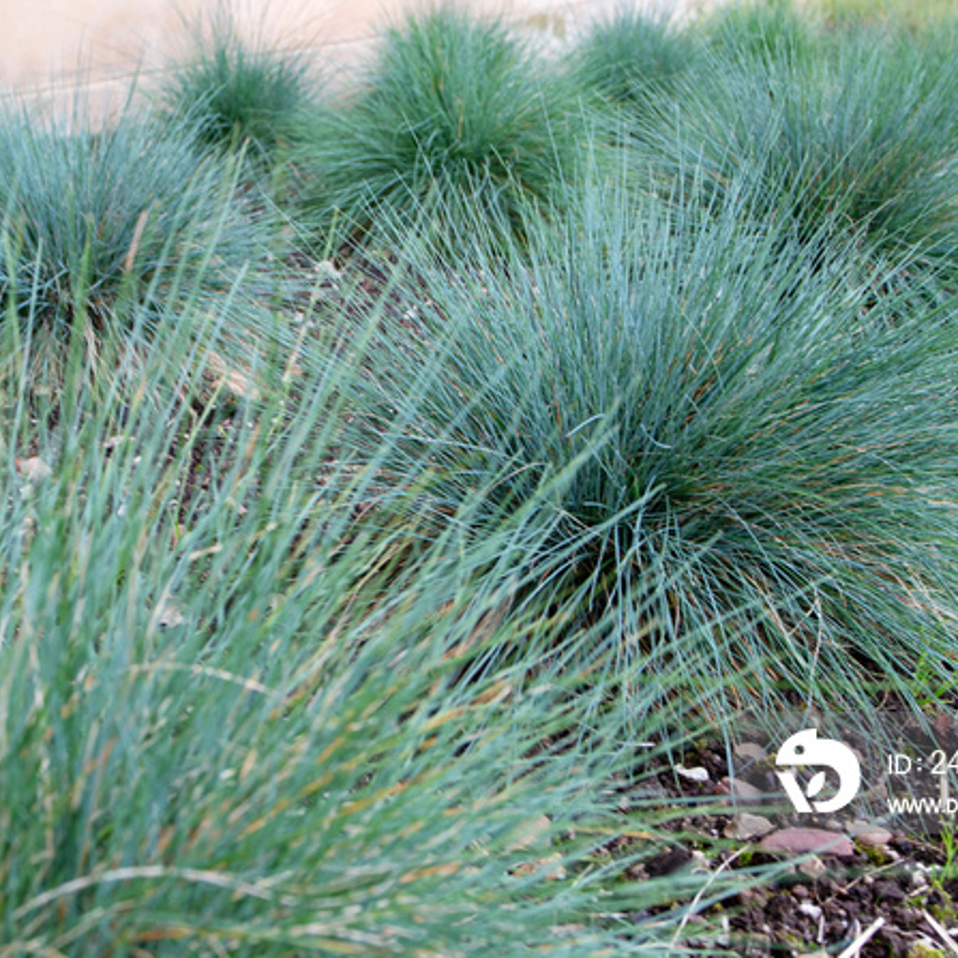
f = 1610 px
Prompt: If I drew a straight line from the small rock at (809, 841) to the blue fescue grass clump at (731, 457), how long would it be in centimeters? Answer in a sentence.
Response: I get 20.9 cm.

Prompt: Tell which is farther away: the spot at pixel (243, 804) or the small rock at (809, 841). Answer in a sentence.
Response: That would be the small rock at (809, 841).

Prompt: Could you check if the spot at pixel (828, 410) is closer to the camera than 200 cm? (Y/N)
Response: Y

Prompt: What's the depth to the blue fescue grass clump at (731, 457) in centimeters? Tell me briefly.
Response: Estimated at 89.6 cm.

Prompt: Compute the depth of the spot at pixel (611, 346) in camera coordinates. (in centimeters) Tell me briefly.
Response: About 92.5 cm from the camera.

Prompt: What is the distance between the camera and the spot at pixel (791, 650) in centimeters? Answer in a sentence.
Response: The spot at pixel (791, 650) sits about 87.3 cm away.

